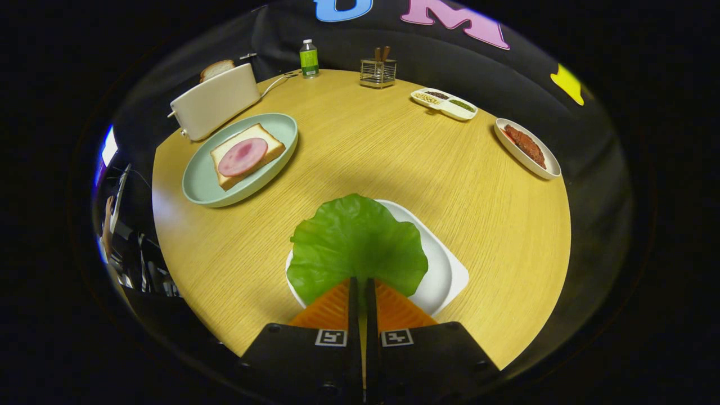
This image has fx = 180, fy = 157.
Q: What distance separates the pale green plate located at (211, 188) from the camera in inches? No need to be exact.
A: 8 inches.
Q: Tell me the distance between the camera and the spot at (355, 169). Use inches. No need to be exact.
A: 10 inches from the camera.
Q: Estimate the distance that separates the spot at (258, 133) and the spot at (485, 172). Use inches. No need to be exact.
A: About 15 inches.
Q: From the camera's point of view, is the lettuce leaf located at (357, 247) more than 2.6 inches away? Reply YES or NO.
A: YES
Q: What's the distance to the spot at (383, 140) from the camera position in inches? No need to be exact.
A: It's about 11 inches away.
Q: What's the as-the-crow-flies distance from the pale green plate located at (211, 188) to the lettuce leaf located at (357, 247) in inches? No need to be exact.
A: About 10 inches, straight-line.
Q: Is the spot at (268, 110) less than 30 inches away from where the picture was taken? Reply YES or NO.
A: YES
